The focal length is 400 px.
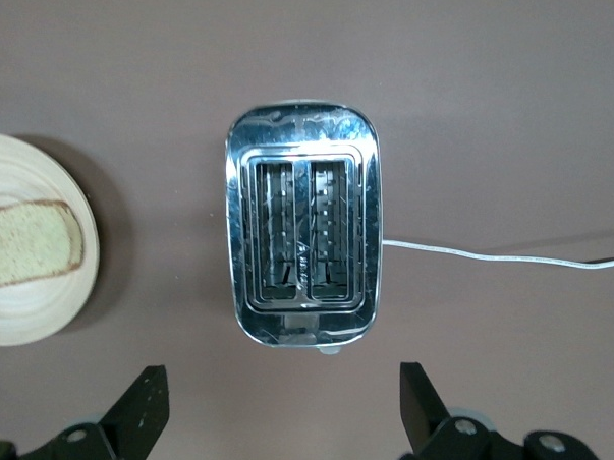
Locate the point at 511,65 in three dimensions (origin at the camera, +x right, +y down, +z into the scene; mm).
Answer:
(280, -225, 531)

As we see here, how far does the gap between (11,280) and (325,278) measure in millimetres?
477

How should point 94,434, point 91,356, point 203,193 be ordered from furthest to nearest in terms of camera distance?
point 91,356 > point 203,193 > point 94,434

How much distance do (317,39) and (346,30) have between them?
42 mm

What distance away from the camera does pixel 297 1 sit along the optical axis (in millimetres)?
526

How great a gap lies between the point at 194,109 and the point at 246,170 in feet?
0.734

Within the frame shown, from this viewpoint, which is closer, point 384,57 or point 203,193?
point 384,57

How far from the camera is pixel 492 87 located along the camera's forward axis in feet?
1.761

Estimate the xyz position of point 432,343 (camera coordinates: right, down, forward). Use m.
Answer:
(0.192, 0.174, 0.601)

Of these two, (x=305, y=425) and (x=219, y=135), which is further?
(x=305, y=425)

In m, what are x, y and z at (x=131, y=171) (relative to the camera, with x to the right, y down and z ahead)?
(-0.255, -0.085, 0.573)

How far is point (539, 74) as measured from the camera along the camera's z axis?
53.2 cm

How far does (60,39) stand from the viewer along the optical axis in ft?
1.782

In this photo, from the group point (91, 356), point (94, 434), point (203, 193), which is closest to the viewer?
point (94, 434)

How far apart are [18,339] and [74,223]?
198mm

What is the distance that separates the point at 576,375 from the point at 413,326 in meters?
0.268

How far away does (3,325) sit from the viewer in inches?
23.10

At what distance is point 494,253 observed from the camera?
0.575 m

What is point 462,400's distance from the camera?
616mm

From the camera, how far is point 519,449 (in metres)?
0.102

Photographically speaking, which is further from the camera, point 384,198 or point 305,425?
point 305,425

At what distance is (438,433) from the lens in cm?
10.5

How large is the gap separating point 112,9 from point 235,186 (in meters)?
0.357
